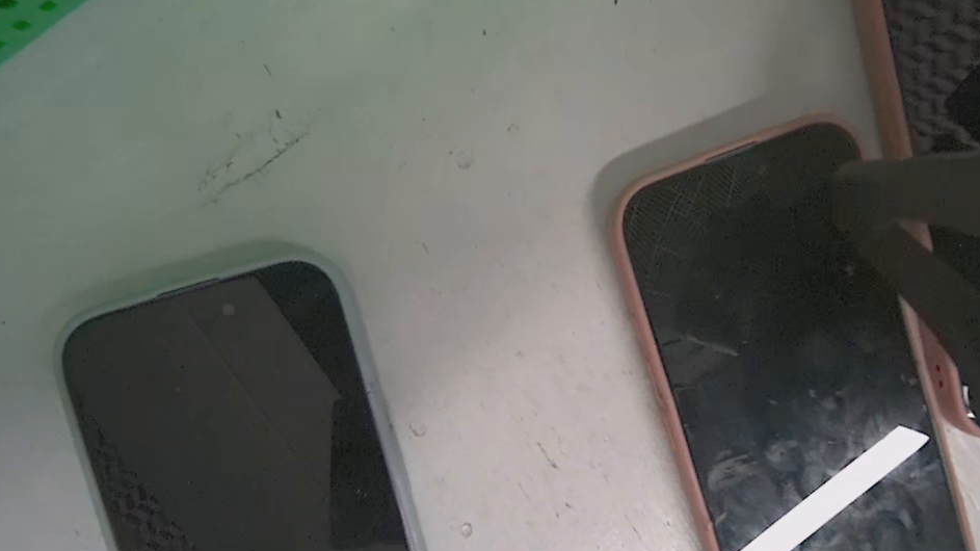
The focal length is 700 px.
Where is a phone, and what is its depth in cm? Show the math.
Location: (776, 332)
Edge pixels: (675, 455), (919, 380)
Apparent size = sqrt((919 - 675)^2 + (455 - 380)^2) = 255 px
Actual size: about 7.3 cm
Distance from the camera = focal length * actual size / apparent size = 700 * 7.3 / 255 = 20.0 cm
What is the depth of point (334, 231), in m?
0.190
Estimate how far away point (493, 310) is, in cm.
19.5
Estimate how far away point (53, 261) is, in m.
0.183
